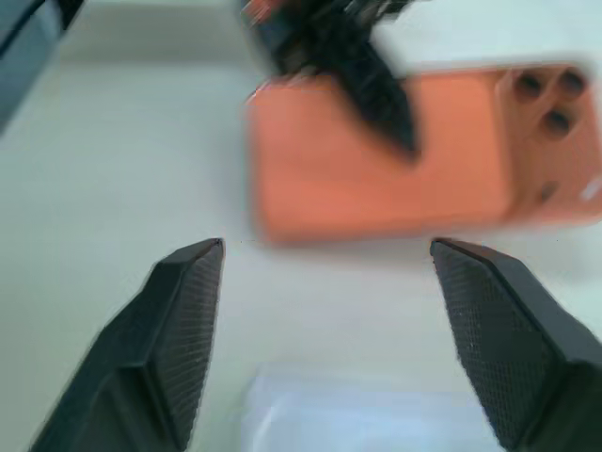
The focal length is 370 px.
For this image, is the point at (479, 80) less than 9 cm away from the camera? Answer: No
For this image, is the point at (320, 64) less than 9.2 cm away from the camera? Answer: No
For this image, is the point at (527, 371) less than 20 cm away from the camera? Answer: Yes
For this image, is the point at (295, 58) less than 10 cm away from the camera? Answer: No
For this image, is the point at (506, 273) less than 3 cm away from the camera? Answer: No
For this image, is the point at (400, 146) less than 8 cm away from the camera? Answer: No
